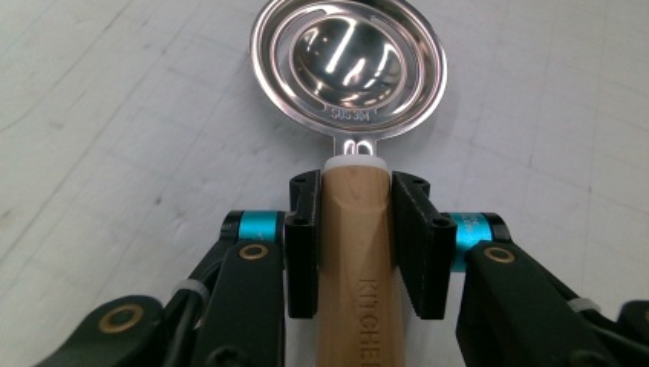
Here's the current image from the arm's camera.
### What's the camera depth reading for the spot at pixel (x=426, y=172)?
123 mm

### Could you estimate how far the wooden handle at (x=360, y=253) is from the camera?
78 mm

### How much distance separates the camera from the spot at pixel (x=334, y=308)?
75 mm

